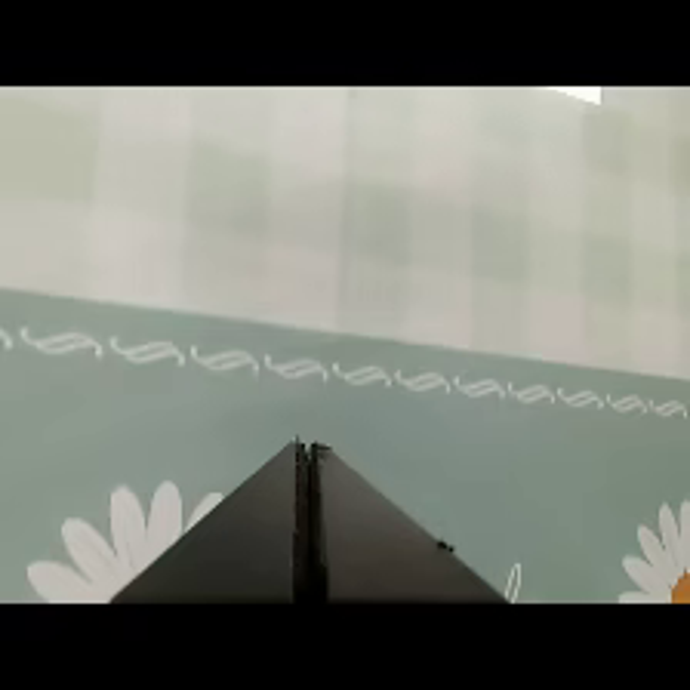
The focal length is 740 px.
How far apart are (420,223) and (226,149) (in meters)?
0.106

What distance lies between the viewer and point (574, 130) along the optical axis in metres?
0.435

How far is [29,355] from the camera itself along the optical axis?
0.956ft

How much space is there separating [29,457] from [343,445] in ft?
0.451

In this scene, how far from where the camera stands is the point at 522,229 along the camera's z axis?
0.409 metres

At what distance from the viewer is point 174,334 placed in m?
0.319

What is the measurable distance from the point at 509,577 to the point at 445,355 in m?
0.118

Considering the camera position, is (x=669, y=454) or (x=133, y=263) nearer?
(x=133, y=263)

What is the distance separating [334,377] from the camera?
34.9 cm

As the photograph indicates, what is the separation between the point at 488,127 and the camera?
40.7cm

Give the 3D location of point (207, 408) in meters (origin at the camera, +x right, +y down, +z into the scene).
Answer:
(-0.049, 0.022, 0.321)

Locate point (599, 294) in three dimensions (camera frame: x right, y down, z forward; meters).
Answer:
(0.161, -0.036, 0.428)

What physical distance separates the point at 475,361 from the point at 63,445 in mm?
207

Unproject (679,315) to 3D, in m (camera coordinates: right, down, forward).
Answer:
(0.219, -0.025, 0.454)

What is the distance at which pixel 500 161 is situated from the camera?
0.408 metres

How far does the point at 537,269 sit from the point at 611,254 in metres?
0.058

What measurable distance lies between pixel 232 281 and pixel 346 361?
66 millimetres

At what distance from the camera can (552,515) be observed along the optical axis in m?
0.393

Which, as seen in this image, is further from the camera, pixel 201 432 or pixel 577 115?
pixel 577 115

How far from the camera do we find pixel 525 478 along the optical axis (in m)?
0.389
